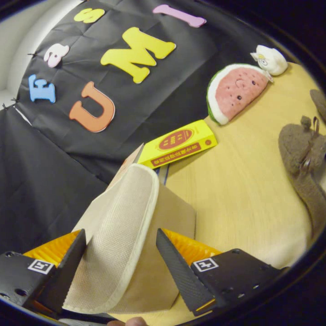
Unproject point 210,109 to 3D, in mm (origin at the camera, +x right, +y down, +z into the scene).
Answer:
(170, -200, 439)

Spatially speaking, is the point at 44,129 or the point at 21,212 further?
the point at 44,129

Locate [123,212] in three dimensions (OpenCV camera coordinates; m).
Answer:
(-0.038, 0.059, 0.140)

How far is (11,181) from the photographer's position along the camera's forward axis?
57.0 centimetres

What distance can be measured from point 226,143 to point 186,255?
0.355m

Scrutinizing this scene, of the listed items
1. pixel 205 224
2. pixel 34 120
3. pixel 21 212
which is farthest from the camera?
pixel 34 120

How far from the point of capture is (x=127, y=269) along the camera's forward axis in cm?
8.8

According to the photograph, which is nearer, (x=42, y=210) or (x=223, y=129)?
(x=223, y=129)

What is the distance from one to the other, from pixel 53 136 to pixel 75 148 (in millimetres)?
244

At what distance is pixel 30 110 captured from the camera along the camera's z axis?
79.4 cm

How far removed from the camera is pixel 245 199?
21.4 cm

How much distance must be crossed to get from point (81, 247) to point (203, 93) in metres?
0.782

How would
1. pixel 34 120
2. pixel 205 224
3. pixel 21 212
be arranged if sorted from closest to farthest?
1. pixel 205 224
2. pixel 21 212
3. pixel 34 120

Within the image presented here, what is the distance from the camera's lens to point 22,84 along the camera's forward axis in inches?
25.07

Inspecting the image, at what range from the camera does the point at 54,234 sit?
621 millimetres

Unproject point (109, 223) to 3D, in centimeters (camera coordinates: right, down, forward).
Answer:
(-5.0, 6.9, 12.5)

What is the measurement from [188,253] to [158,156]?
37.1 cm

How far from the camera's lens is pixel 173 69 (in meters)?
0.588

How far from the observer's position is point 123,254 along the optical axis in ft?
0.330

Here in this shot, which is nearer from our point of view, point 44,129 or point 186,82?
point 186,82

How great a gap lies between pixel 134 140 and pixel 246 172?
700 mm

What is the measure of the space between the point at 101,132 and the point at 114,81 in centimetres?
38.3

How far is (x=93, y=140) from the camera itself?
884 millimetres
